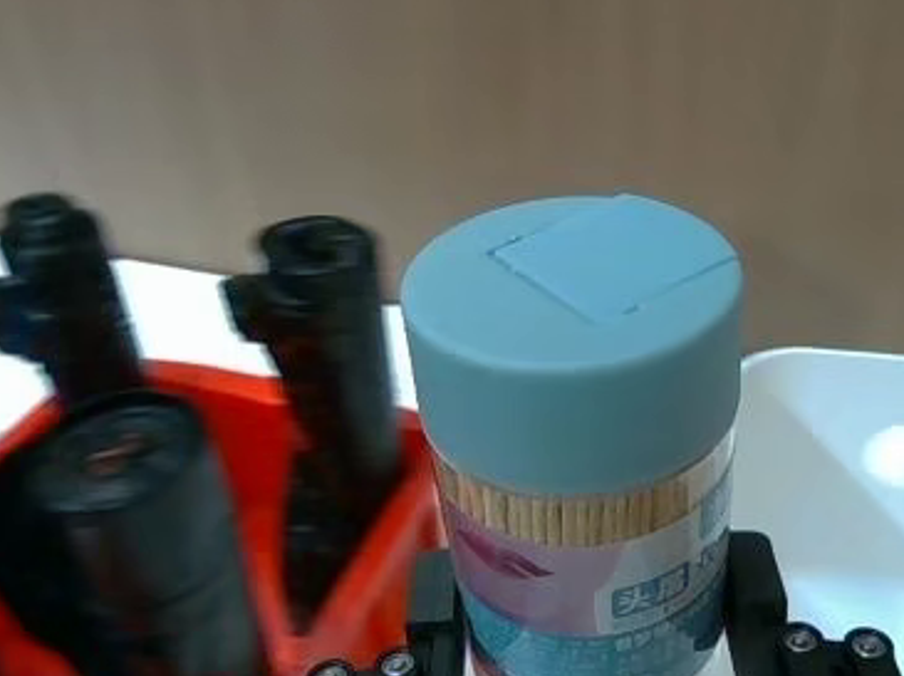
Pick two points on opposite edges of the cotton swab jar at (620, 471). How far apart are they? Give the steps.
Real span ≈ 3.8 cm
Edge pixels: (437, 471), (729, 471)
Apparent span = 729 - 437 = 292 px
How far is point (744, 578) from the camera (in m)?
0.145
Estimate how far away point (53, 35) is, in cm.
56.1
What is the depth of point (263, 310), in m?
0.319
